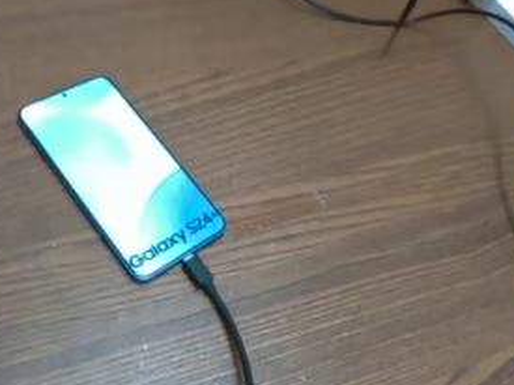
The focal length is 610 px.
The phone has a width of 71 millimetres.
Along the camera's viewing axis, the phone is 405 millimetres out.
